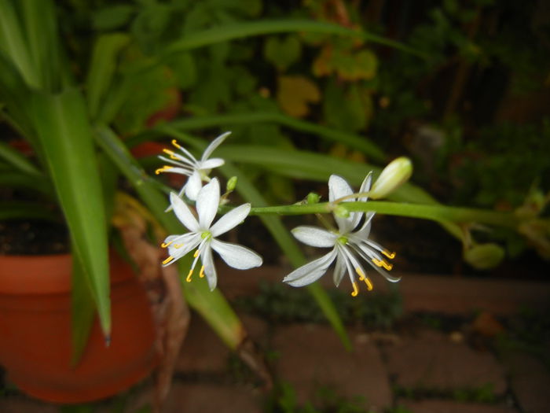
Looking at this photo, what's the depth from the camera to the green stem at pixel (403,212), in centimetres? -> approx. 15.9 centimetres
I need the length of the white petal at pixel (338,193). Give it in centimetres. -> approx. 1.2 centimetres
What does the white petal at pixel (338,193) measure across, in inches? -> approx. 0.2 inches
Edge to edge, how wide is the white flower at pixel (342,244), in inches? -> approx. 0.9 inches
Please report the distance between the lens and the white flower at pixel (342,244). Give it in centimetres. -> approx. 16.8 centimetres
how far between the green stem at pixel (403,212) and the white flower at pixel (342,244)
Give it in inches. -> approx. 0.6 inches
